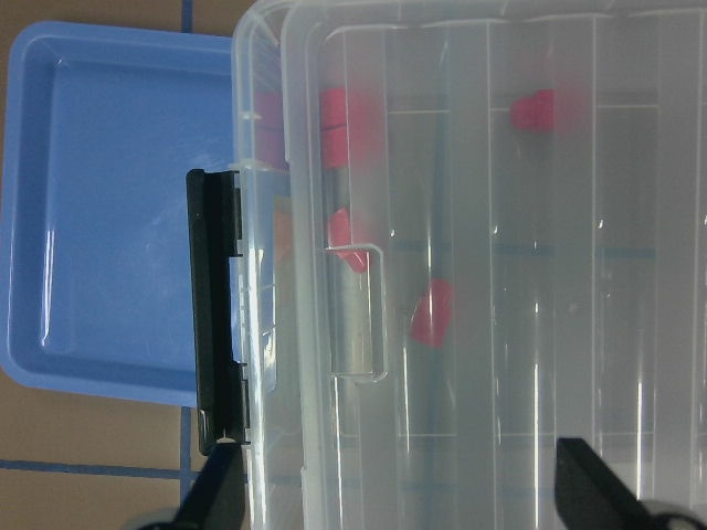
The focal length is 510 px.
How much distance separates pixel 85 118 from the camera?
0.477 m

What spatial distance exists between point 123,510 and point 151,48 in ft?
1.470

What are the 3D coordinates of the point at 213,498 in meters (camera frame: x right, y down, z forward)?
(-0.033, 0.054, 0.117)

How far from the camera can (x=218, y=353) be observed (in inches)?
12.54

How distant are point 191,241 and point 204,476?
0.207 meters

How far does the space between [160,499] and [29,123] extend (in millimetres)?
381

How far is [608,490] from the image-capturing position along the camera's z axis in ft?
0.380

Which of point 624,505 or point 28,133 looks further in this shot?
point 28,133

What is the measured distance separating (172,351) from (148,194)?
0.499 ft

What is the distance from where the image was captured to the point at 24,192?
467mm

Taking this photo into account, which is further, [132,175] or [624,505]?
[132,175]

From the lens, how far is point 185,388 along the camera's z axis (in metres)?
0.481

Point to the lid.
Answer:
(530,366)

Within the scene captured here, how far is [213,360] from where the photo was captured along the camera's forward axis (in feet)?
1.042

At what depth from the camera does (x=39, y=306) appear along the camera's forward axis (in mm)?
491

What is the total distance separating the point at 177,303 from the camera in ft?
1.609

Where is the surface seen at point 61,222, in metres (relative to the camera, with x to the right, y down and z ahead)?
(-0.284, -0.040, 0.487)
